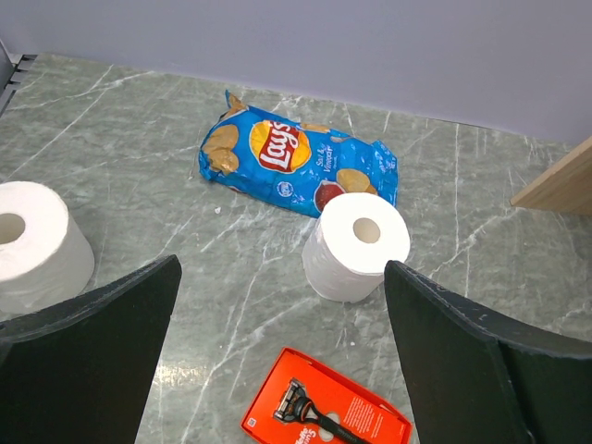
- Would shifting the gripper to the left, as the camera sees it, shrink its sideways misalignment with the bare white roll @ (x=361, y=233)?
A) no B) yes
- A
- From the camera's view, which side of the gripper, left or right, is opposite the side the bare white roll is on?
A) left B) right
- A
